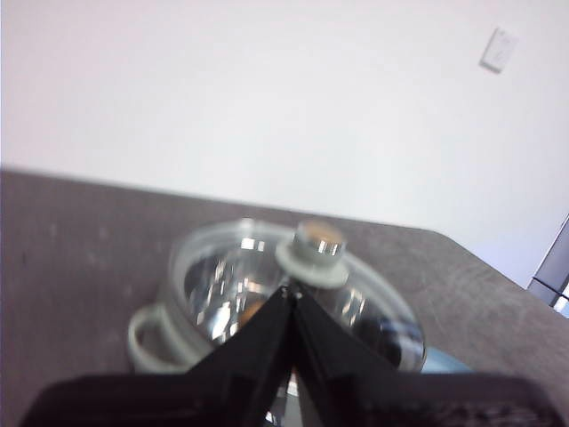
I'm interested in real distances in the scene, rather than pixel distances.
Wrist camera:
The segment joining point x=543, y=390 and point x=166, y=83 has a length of 812 millimeters.
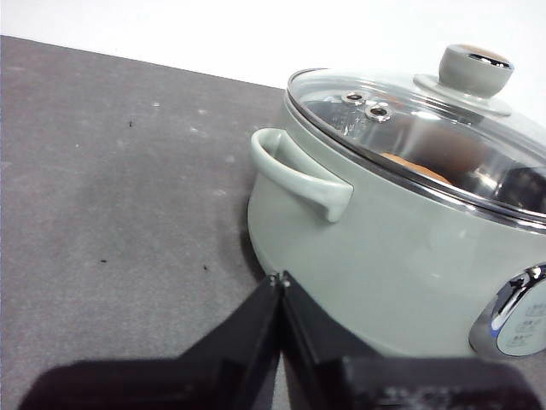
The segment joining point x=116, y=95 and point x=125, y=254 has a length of 327 millimeters.
